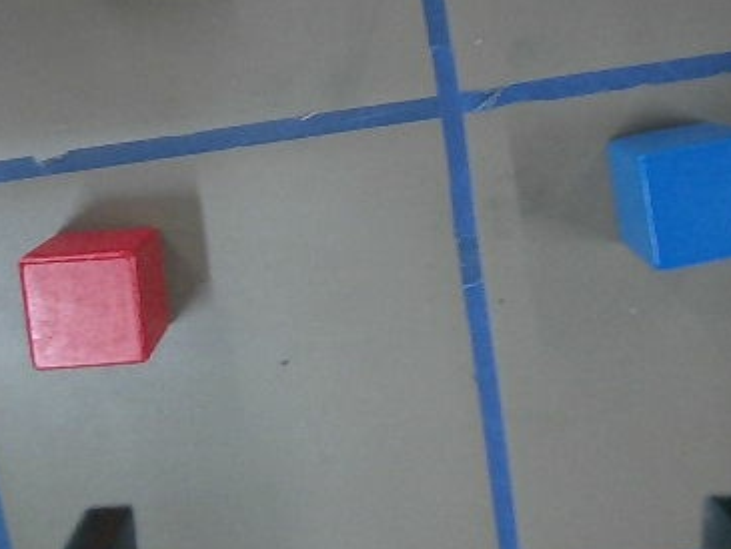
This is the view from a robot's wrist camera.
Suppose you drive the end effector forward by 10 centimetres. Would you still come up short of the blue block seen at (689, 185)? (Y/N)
Y.

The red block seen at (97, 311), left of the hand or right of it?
Left.

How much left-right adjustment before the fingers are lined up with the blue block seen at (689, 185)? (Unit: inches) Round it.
Right: 5 inches.

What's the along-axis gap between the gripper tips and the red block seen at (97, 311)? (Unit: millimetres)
220 millimetres.

